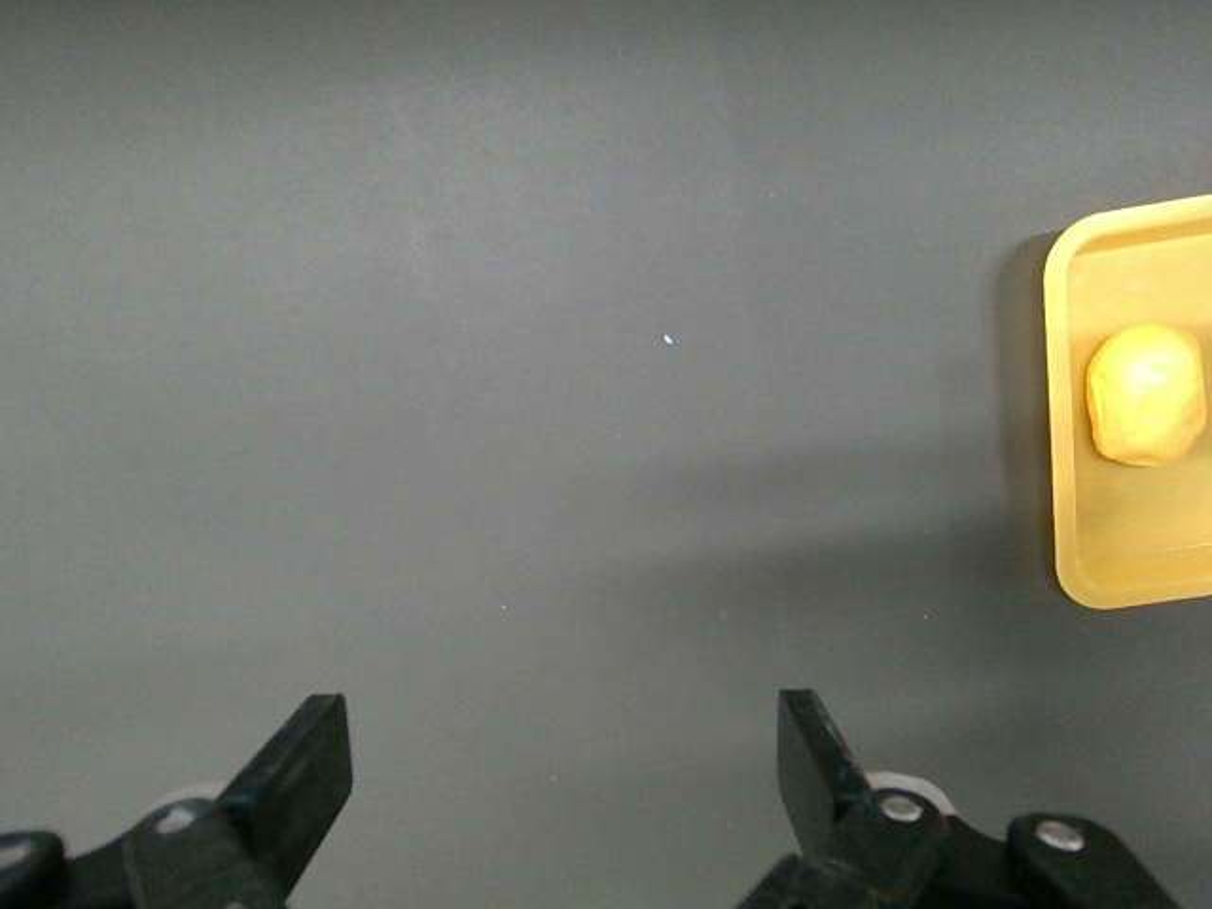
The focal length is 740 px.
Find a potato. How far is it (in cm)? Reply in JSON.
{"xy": [1146, 392], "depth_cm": 45.3}
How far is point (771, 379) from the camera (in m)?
0.499
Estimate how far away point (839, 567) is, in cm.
52.3
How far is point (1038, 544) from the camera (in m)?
0.517
